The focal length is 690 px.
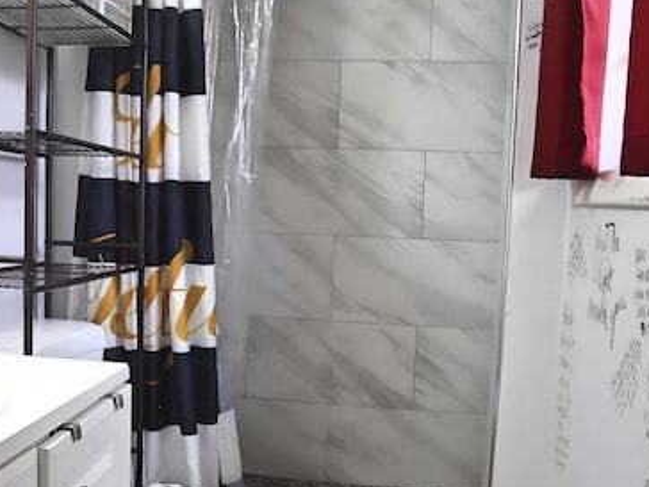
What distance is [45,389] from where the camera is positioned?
977 millimetres

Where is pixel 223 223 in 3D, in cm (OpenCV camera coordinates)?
(-32, -6, 216)

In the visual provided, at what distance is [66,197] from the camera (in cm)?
199

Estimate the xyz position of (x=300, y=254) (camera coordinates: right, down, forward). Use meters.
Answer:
(-0.09, 0.04, 2.54)

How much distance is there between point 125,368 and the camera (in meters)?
1.16

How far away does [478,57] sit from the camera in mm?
2458

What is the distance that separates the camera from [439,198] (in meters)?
2.49

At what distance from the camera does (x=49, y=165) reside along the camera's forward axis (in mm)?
1930

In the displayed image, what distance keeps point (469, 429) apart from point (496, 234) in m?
0.71

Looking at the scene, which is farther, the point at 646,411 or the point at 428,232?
the point at 428,232

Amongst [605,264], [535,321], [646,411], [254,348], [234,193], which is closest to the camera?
[646,411]

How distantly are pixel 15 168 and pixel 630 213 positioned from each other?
1480 mm

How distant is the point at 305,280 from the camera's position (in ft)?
8.33

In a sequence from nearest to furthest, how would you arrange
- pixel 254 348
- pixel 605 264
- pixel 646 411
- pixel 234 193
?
pixel 646 411
pixel 605 264
pixel 234 193
pixel 254 348

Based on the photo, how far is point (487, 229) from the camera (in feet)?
8.14

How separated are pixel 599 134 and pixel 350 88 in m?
1.27

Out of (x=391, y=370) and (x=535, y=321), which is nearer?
(x=535, y=321)

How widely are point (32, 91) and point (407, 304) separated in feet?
5.10

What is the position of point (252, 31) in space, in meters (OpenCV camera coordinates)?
(-0.23, -0.66, 2.18)

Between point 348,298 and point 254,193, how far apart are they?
556 millimetres

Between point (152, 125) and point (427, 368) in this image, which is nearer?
point (152, 125)

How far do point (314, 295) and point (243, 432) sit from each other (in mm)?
595

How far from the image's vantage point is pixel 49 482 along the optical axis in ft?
2.83
